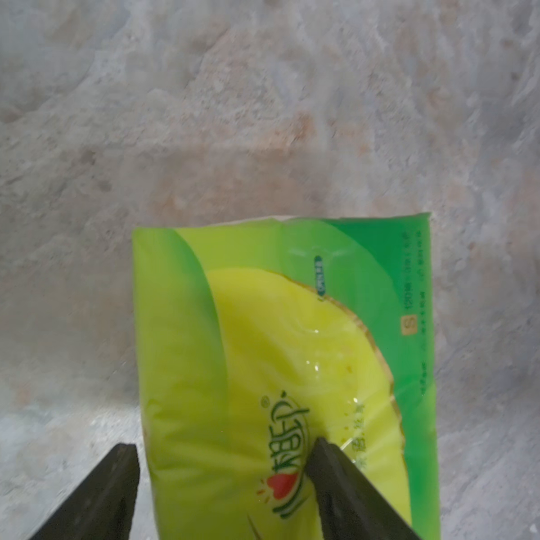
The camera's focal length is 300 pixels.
Q1. The green pack at column 275, row 351 — depth? Use a full sentence.
A1. The green pack at column 275, row 351 is at a depth of 3.3 inches.

Q2. So if I just push forward from here, do I pass within 0.7 inches of the green pack at column 275, row 351? Write 1 for yes and 0 for no.
A2. 0

